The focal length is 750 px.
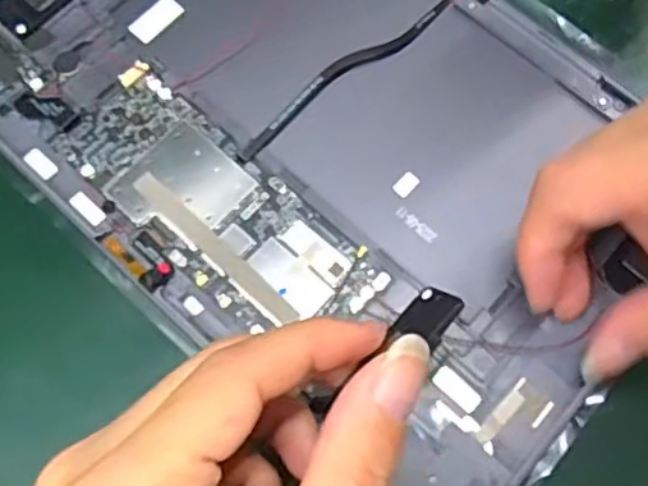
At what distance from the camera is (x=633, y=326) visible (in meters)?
0.213

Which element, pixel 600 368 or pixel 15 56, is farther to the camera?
pixel 15 56

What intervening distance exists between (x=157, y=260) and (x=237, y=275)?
0.027 m

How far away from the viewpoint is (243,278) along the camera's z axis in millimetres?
255

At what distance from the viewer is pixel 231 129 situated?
273 mm

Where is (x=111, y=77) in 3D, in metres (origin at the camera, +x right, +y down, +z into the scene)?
(-0.078, -0.061, 0.280)

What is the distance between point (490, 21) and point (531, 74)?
0.086ft

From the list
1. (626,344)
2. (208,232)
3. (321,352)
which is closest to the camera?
(321,352)

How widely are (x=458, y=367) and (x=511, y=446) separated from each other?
29mm

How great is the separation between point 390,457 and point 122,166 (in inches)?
5.94

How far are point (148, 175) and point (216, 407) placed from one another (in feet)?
0.401

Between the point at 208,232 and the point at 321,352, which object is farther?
the point at 208,232

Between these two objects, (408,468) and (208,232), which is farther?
(208,232)

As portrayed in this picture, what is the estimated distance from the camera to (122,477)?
0.155 m

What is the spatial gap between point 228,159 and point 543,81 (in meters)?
0.118

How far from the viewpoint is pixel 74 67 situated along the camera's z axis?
28.2cm

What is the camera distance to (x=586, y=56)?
0.877ft

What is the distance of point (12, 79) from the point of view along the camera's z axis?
281mm

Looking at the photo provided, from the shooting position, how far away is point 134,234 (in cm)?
26.1

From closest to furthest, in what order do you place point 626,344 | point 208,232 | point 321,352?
point 321,352 → point 626,344 → point 208,232

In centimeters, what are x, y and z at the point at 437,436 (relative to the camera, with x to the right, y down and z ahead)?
(3.6, 6.0, 23.7)

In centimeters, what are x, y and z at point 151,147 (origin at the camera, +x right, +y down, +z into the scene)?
(-6.1, -3.4, 27.1)

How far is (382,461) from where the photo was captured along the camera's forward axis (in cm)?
16.8
